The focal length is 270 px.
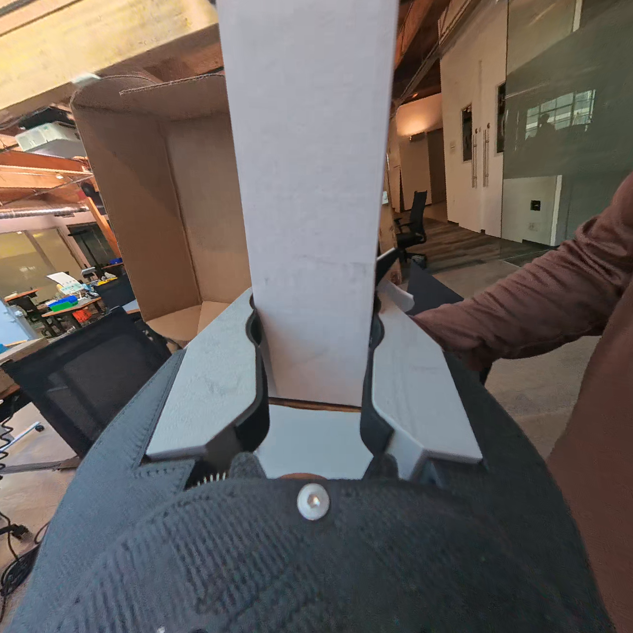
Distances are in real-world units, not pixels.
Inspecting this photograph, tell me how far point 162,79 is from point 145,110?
4989mm

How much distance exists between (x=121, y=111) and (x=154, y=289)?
0.423 ft

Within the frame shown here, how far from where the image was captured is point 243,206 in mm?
93

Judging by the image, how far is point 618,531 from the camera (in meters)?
0.20

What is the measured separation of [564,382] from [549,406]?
0.752 ft

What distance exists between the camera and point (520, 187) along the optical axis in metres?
3.38

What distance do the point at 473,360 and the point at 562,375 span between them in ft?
5.71

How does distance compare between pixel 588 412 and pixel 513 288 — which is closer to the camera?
pixel 588 412

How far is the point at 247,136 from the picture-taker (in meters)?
0.08

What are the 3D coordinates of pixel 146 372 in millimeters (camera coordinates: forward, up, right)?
(1235, -261, -792)

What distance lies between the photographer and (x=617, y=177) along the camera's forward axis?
2.03 metres

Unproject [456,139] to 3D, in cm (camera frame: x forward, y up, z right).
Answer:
(486.7, 324.8, 255.9)

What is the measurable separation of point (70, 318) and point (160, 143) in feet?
18.85

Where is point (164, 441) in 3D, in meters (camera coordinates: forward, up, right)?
(0.064, -0.030, -0.036)

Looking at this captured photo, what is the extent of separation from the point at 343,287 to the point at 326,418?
26.18 inches

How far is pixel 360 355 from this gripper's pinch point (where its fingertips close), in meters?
0.05

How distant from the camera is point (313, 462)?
1.965 feet

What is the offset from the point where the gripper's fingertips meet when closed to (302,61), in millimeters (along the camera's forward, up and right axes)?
(-77, 57, -4)

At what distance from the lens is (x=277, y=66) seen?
0.249ft

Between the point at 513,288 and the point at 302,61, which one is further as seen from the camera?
the point at 513,288

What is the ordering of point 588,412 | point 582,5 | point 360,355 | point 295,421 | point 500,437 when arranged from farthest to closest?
point 582,5, point 295,421, point 588,412, point 360,355, point 500,437

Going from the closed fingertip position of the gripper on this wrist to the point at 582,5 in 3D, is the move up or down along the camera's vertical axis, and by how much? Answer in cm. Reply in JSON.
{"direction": "up", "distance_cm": 207.9}

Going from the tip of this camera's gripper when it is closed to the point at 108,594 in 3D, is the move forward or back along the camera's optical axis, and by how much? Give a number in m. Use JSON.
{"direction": "back", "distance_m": 0.113}

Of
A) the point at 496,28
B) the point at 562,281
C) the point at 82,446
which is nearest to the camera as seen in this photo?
the point at 562,281

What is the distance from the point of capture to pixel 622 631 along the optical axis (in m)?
0.19

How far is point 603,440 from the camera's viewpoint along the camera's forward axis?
0.726 feet

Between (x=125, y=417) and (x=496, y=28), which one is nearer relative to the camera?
(x=125, y=417)
